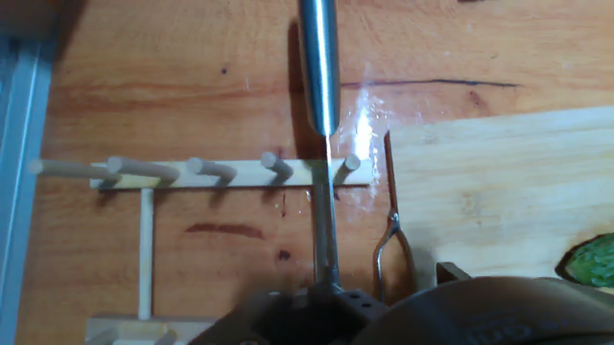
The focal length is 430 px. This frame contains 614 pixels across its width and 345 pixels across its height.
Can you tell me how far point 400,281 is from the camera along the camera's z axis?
32.9 centimetres

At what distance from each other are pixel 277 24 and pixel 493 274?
24.7 centimetres

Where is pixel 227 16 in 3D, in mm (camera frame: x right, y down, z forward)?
(-66, -122, 337)

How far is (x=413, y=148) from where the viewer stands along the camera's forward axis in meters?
0.318

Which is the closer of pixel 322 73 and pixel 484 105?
pixel 322 73

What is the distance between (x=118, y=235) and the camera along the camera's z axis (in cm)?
32.6

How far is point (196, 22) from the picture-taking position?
33.6cm

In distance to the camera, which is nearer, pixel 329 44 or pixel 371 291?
pixel 329 44

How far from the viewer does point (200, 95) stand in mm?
333

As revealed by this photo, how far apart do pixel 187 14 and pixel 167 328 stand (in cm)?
23.7

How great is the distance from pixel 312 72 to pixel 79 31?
0.664 ft

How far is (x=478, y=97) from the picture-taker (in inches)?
13.37

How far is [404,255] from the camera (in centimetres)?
33.0

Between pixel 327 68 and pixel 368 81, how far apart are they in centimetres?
9.6

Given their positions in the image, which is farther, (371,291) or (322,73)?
(371,291)

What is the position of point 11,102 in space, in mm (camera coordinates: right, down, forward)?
(-229, -55, 330)

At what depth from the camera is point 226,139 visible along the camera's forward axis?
332mm

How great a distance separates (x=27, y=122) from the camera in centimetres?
32.9

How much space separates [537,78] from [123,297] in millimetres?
359

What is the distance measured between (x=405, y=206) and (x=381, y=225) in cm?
2.7

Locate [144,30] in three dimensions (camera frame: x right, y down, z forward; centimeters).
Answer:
(-13.0, -11.1, 33.5)
